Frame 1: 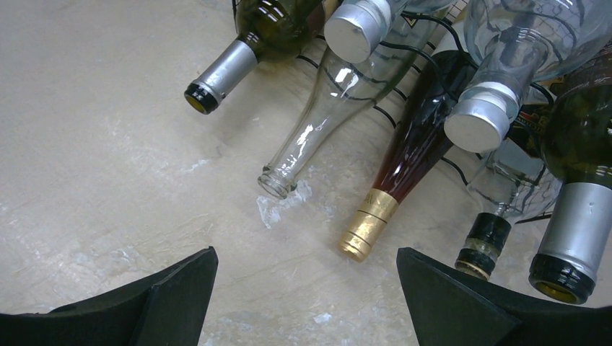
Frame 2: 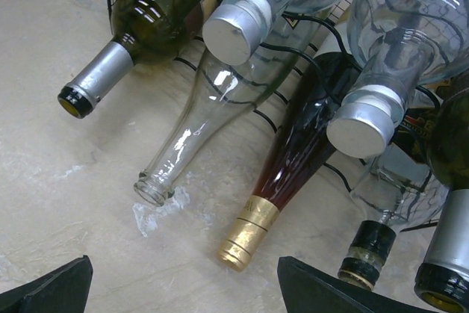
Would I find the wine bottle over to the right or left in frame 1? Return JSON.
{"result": "right"}

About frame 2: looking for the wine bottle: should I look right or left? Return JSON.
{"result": "right"}

